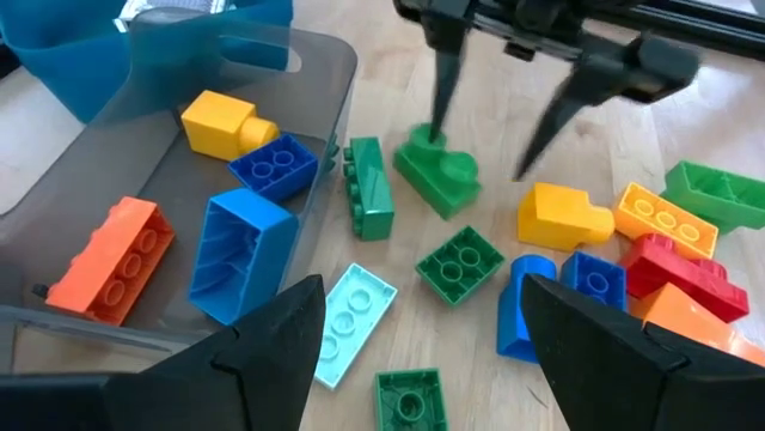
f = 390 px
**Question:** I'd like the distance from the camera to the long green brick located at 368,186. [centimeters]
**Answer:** Somewhere near 24.4 cm.

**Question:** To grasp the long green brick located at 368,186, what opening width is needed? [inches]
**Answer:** Approximately 1.1 in.

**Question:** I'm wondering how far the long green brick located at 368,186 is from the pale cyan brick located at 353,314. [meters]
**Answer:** Roughly 0.079 m.

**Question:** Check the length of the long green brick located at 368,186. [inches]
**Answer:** It's about 2.8 in long.

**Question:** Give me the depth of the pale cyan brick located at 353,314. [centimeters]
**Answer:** Roughly 21.6 cm from the viewpoint.

